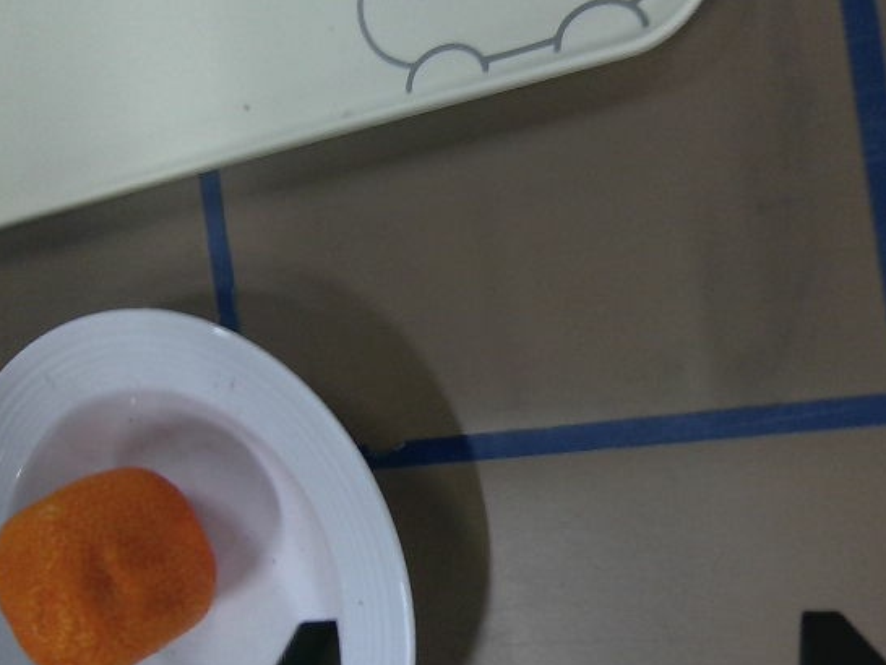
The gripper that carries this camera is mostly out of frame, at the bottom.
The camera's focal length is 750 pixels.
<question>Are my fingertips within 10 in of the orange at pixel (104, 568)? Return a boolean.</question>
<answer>True</answer>
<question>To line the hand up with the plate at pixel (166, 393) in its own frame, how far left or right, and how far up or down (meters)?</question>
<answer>Left: 0.141 m and up: 0.032 m.</answer>
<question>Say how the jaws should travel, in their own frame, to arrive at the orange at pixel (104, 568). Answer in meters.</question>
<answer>Left: 0.150 m, down: 0.023 m and forward: 0.093 m.</answer>
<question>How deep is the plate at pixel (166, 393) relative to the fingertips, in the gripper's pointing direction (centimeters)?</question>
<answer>About 12.7 cm.</answer>
